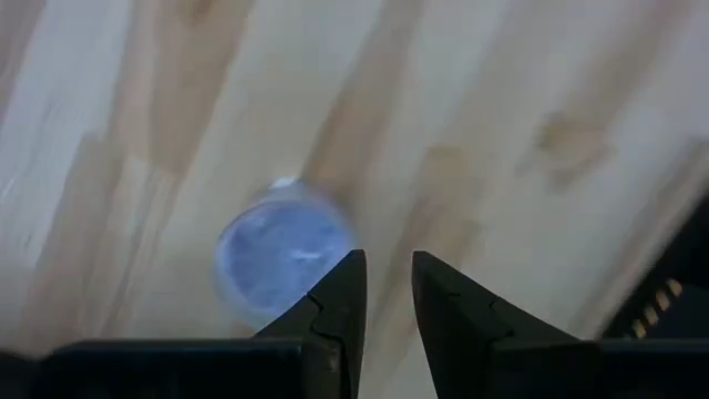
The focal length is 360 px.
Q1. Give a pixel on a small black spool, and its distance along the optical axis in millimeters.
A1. I can't find the small black spool in this picture.

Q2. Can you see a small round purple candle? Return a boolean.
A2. True

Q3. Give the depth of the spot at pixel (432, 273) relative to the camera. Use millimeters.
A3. About 88 millimetres from the camera.

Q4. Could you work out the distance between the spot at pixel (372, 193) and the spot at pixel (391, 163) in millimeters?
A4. That's roughly 17 millimetres.

